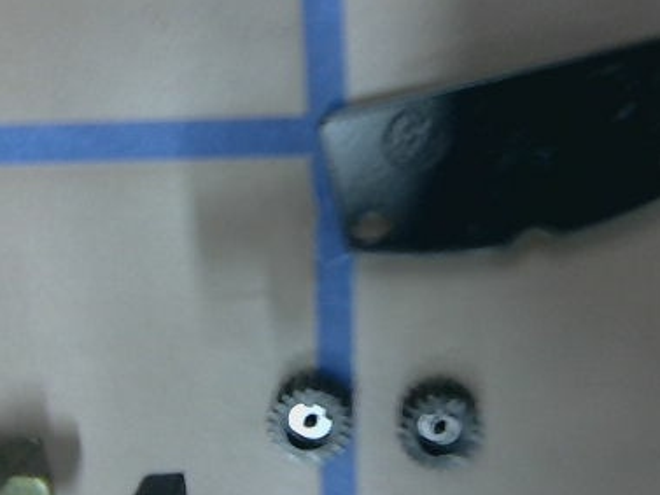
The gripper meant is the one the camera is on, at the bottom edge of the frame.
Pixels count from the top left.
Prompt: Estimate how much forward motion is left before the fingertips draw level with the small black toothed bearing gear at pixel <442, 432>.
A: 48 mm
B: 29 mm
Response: A: 48 mm

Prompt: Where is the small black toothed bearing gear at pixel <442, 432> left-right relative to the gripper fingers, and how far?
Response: 6 mm to the right

